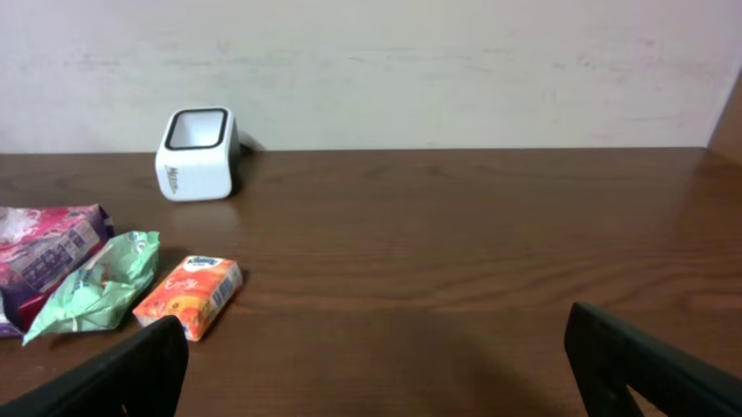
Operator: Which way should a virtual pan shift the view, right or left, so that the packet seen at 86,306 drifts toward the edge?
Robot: right
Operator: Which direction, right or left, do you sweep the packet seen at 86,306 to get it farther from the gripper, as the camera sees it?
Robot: left
